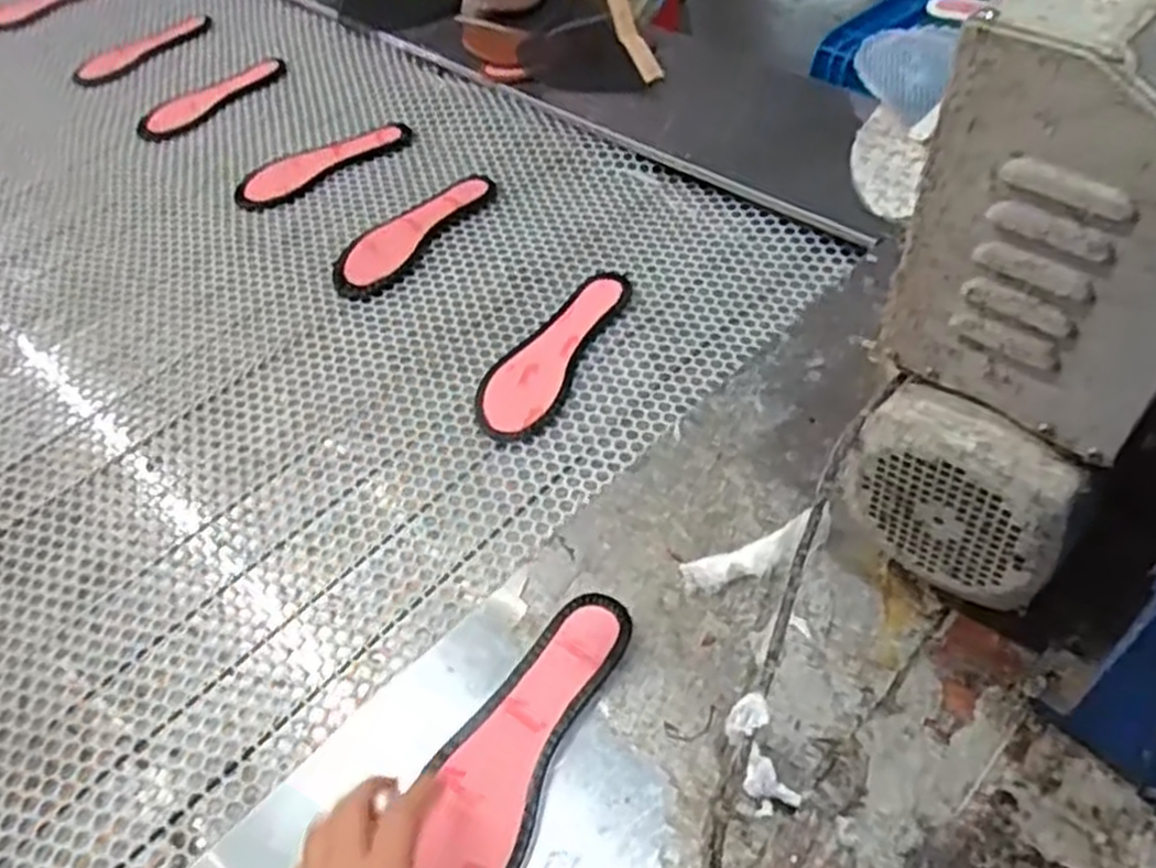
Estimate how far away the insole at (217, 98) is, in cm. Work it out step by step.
Edges: (137, 132), (286, 69)
Real size ≈ 21.8 cm
Apparent size = sqrt((286 - 137)^2 + (132 - 69)^2) = 162 px
Focal length ≈ 840 px
Depth = focal length * real size / apparent size = 840 * 21.8 / 162 = 113.0 cm
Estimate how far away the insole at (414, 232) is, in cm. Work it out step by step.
Edges: (336, 290), (487, 176)
Real size ≈ 21.2 cm
Apparent size = sqrt((487 - 336)^2 + (290 - 176)^2) = 189 px
Depth = focal length * real size / apparent size = 840 * 21.2 / 189 = 94.2 cm
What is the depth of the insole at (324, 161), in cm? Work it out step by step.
Edges: (235, 199), (410, 129)
Real size ≈ 23.2 cm
Apparent size = sqrt((410 - 235)^2 + (199 - 129)^2) = 188 px
Depth = focal length * real size / apparent size = 840 * 23.2 / 188 = 103.7 cm
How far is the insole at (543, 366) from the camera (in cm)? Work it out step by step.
Edges: (624, 275), (485, 431)
Real size ≈ 20.3 cm
Apparent size = sqrt((624 - 485)^2 + (431 - 275)^2) = 209 px
Depth = focal length * real size / apparent size = 840 * 20.3 / 209 = 81.6 cm
